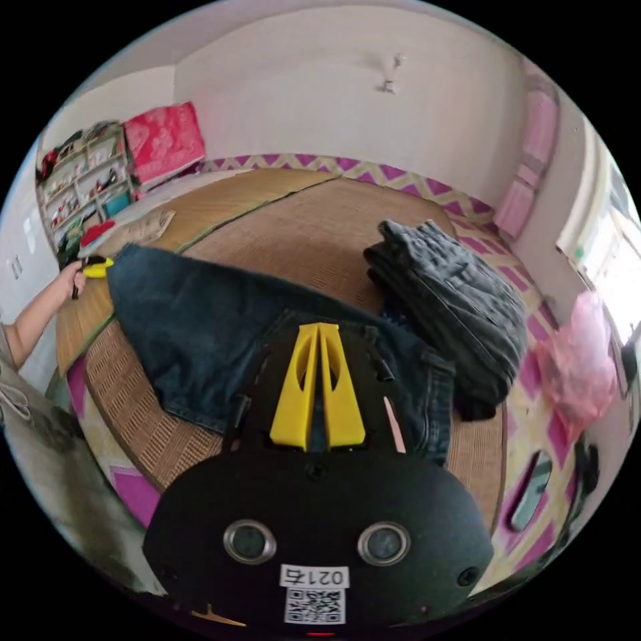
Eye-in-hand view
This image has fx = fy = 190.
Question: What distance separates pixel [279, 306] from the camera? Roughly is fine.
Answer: Approximately 16 inches

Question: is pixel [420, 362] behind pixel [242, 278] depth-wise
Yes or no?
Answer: No

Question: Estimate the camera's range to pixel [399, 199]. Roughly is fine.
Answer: Approximately 46 inches

